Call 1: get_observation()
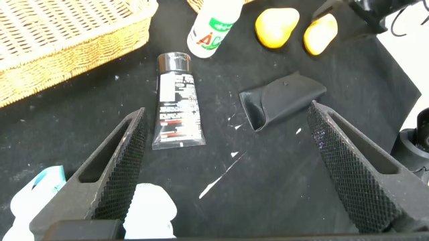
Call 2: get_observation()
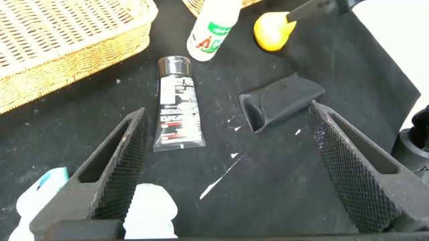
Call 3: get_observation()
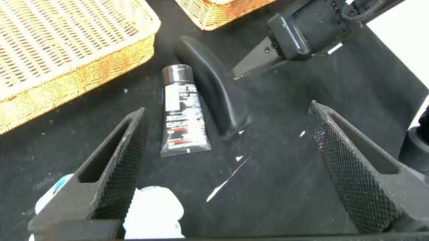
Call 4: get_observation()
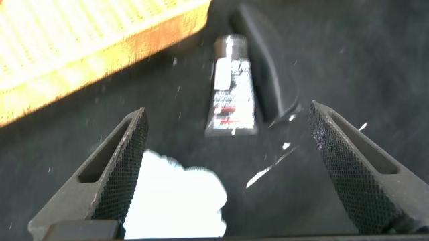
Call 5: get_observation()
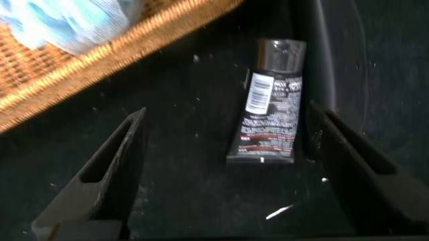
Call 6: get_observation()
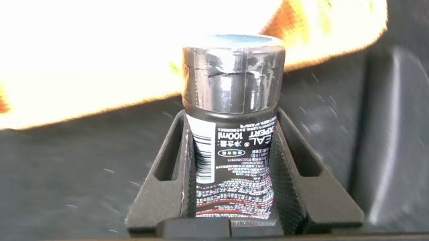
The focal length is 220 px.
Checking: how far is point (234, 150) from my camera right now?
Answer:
96 mm.
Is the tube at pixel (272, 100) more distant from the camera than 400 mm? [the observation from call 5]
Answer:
No.
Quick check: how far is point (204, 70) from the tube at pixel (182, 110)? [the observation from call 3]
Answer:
80 mm.
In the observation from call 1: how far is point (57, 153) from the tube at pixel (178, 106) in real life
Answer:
150 mm.
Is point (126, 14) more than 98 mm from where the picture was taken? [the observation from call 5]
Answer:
Yes.
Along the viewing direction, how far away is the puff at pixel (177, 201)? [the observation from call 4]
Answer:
204 mm.
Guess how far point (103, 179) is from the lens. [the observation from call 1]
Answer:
74 mm.
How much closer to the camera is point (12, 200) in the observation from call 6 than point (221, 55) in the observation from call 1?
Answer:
123 mm.
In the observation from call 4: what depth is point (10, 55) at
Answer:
262 mm.
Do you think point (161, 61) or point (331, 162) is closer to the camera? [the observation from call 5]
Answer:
Point (331, 162).
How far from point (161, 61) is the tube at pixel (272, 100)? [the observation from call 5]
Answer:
116 mm.
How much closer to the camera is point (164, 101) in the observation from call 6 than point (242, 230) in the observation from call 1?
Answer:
46 mm.
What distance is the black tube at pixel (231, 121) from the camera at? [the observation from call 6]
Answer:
90 mm.
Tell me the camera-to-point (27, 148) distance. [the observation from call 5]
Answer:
223 mm.
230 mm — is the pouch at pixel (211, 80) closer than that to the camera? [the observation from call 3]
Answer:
No.
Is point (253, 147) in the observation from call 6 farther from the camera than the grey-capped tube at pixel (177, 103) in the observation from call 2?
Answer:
No.
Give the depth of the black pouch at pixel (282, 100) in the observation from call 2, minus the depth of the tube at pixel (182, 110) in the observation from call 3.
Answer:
65 mm.
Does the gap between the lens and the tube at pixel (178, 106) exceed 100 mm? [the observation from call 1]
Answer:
Yes.
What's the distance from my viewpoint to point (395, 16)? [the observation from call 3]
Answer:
607 mm.
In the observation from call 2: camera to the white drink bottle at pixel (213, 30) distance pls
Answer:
308 mm.
